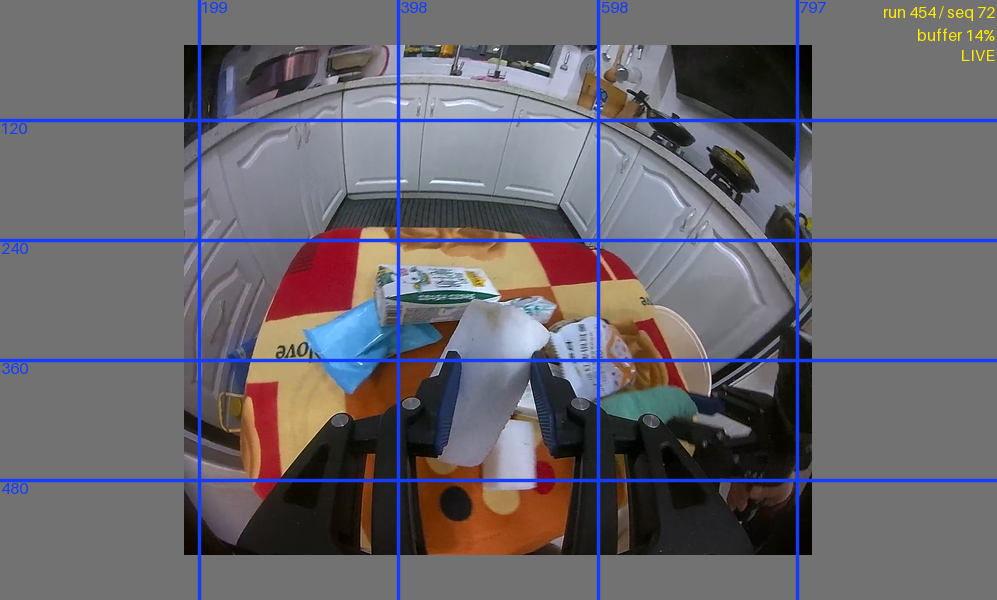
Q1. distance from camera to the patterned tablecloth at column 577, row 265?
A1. 37.1 cm.

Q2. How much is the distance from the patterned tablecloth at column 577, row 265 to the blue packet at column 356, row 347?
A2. 33.0 cm.

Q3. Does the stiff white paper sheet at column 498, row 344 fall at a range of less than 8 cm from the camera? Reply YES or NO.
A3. NO.

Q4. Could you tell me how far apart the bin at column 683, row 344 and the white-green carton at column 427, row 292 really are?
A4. 61.1 cm.

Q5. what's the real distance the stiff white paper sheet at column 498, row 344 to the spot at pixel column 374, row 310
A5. 16.2 cm.

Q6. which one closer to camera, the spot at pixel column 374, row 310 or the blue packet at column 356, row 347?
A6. The blue packet at column 356, row 347.

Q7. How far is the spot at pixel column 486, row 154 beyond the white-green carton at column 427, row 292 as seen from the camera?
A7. 96.7 cm.

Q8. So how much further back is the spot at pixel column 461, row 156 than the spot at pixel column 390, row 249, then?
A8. 85.6 cm.

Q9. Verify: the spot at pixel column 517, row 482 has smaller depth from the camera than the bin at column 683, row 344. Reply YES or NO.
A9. YES.

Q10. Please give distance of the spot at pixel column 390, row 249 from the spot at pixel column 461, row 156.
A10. 112.7 cm.

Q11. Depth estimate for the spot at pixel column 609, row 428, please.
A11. 6.2 cm.

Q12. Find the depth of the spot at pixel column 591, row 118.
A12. 101.4 cm.

